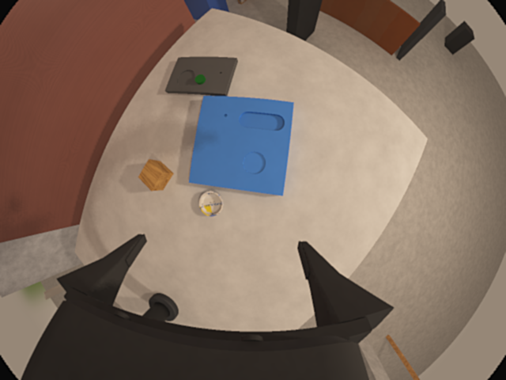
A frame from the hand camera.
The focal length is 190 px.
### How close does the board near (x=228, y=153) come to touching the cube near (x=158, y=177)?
Approximately 49 mm

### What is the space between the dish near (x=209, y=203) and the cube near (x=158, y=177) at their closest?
Approximately 87 mm

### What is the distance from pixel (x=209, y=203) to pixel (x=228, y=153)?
Approximately 112 mm

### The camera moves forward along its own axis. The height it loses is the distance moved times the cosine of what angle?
Approximately 6°

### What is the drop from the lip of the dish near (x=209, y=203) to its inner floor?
Approximately 10 mm

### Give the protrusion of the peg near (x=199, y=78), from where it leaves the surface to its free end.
Approximately 10 mm

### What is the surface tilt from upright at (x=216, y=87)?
Approximately 90°

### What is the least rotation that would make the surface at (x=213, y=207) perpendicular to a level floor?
Approximately 89°

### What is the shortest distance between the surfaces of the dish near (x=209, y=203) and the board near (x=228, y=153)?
Approximately 11 mm

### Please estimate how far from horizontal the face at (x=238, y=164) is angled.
Approximately 0°

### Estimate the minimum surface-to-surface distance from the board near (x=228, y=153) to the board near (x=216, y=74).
Approximately 7 mm

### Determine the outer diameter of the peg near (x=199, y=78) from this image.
Approximately 23 mm

